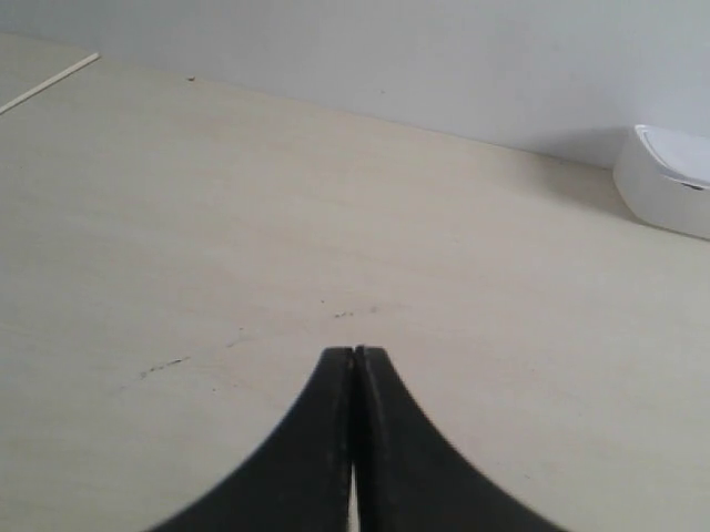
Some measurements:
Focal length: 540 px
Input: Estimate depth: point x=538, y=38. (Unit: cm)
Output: Point x=538, y=38 sits about 57.7 cm away.
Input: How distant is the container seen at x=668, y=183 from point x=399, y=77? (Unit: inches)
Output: Around 11.6 in, point to point.
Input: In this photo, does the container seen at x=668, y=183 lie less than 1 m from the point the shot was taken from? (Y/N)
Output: Y.
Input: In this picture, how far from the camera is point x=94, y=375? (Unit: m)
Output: 0.303 m or so.
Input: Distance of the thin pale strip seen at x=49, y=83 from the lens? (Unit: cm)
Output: It's about 56.6 cm away.
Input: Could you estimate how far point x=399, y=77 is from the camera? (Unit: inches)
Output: Somewhere near 24.3 in.
